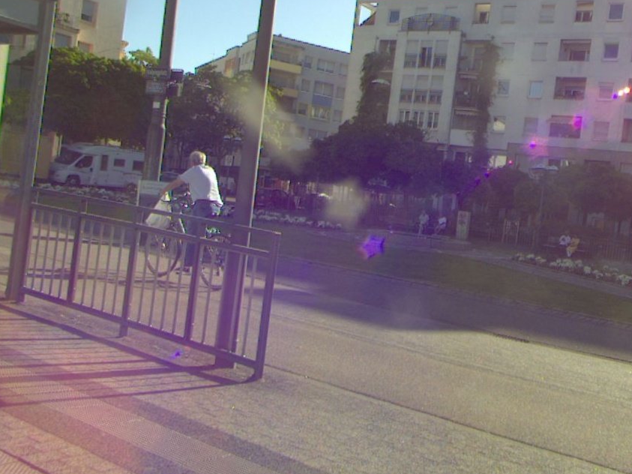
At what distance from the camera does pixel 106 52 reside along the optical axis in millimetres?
62017

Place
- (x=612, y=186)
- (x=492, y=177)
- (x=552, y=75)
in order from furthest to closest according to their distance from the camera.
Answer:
1. (x=552, y=75)
2. (x=492, y=177)
3. (x=612, y=186)

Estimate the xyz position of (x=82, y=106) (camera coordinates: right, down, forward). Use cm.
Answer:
(-1396, -769, 4784)

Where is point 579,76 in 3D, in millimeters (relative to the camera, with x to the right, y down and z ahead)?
(19567, -11482, 52331)

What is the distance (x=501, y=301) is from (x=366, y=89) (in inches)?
2092

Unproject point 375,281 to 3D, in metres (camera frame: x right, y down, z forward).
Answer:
(1.13, 0.78, 13.51)

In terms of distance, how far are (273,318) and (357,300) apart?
143 inches

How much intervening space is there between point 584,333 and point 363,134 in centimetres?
2738

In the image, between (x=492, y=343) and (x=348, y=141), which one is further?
(x=348, y=141)

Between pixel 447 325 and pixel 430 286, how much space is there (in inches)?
128

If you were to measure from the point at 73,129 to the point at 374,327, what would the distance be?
138ft

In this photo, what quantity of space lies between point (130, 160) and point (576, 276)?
35677 mm

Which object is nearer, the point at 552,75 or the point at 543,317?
the point at 543,317

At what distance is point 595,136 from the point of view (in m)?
51.5

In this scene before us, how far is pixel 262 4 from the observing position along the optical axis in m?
5.09

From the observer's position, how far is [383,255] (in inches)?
729

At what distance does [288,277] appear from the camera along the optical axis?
13.3m

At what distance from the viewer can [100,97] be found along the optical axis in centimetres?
4907

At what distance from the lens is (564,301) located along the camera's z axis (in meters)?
13.2

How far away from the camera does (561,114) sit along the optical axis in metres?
53.2

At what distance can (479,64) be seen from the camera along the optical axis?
186ft

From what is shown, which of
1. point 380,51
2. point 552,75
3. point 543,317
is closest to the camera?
point 543,317

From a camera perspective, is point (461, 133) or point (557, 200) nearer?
point (557, 200)
